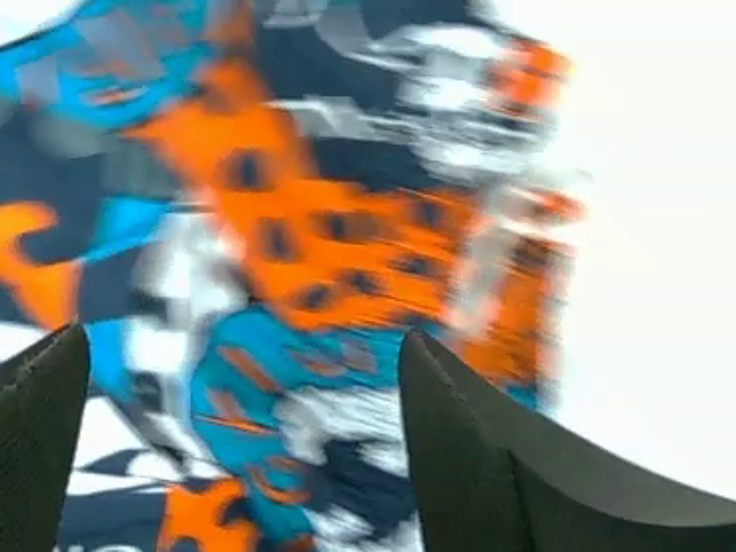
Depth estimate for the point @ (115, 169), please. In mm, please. approx. 237 mm
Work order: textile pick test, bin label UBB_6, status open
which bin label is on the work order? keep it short UBB_6
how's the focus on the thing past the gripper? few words Blurry, out of focus
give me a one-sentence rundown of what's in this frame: Two dark gripper fingers are in front of a piece of fabric with a busy orange, blue, navy and white print, against a plain white background.
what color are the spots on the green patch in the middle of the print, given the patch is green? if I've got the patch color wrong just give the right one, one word Orange
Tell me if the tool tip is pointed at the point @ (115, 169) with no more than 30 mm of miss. no
